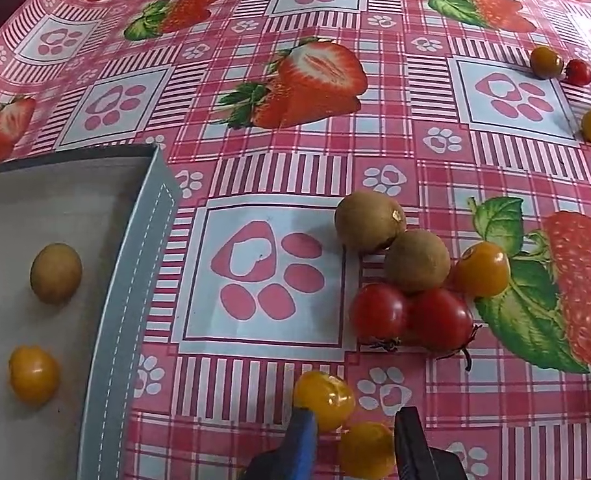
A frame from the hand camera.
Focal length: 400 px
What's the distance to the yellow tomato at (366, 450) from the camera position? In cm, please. 11.5 centimetres
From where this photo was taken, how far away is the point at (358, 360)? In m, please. 0.141 metres
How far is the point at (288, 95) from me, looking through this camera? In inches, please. 8.5 inches
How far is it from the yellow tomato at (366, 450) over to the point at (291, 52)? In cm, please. 22.7 centimetres
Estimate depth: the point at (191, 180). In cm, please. 19.7 centimetres
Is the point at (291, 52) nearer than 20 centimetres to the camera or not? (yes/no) no
